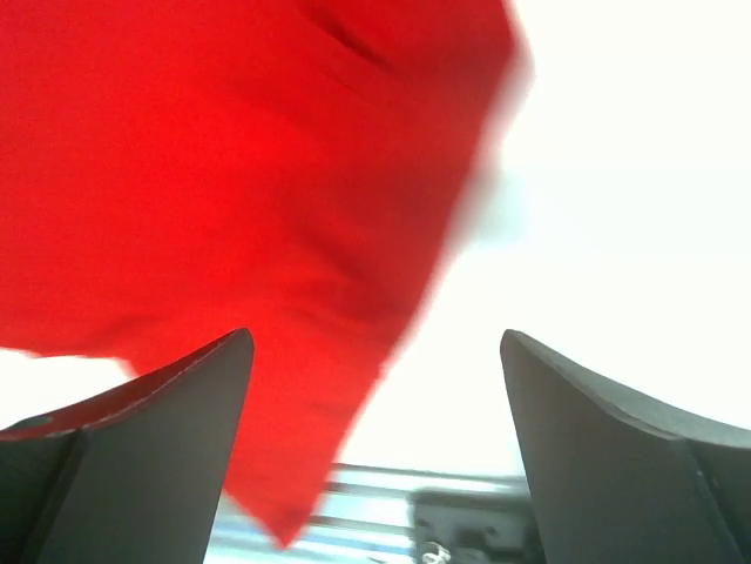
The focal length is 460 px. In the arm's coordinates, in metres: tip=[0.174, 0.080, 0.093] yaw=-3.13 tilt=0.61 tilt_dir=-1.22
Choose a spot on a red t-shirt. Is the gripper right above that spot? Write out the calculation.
Red t-shirt: pixel (223, 165)
Spot straight below the gripper: (414, 271)
Error right in the image: about -0.099 m
Error up in the image: about 0.051 m
Image right, in the arm's axes = (cos(yaw), sin(yaw)) = (cos(-3.13), sin(-3.13)) = (-1.000, -0.012)
Image up, in the arm's axes = (-sin(yaw), cos(yaw)) = (0.012, -1.000)
Move = error right * image right + error up * image up = -0.099 * (-1.000, -0.012) + 0.051 * (0.012, -1.000) = (0.100, -0.050) m
New position = tip + move = (0.174, 0.080) + (0.100, -0.050) = (0.274, 0.030) m
Distance to move = sqrt(0.100^2 + (-0.050)^2) = 0.112 m
Lined up (within 0.02 m)? 0.112 >= 0.02, so no
